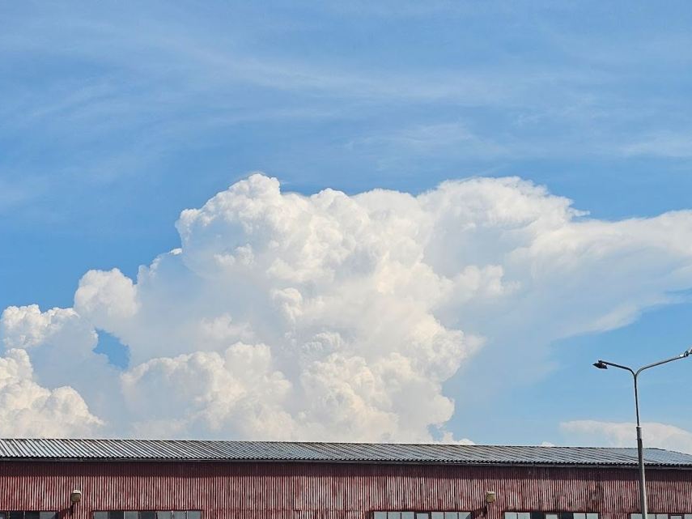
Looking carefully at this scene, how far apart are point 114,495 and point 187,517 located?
426 centimetres

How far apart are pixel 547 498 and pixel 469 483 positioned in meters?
5.37

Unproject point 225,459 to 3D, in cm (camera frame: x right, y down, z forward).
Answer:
(-685, 1135, 6536)

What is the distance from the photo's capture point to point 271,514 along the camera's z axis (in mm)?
65615

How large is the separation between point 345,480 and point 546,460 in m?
13.9

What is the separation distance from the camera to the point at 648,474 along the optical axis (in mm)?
74736

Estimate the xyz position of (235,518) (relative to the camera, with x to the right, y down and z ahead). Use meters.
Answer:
(-6.19, 14.58, 64.80)

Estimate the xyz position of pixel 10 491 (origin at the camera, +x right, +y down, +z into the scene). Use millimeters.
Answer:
(-17729, 12248, 60894)

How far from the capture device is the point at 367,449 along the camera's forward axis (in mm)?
76441

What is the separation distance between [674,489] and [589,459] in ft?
18.6

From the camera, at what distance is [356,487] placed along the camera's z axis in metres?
67.7

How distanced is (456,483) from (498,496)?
9.44 feet

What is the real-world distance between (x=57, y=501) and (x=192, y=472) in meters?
7.53

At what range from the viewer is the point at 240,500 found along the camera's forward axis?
65.2m

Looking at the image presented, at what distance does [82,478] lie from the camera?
6231cm

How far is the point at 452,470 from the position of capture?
69828mm

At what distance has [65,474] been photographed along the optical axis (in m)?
62.2

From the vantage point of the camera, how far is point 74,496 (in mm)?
61652
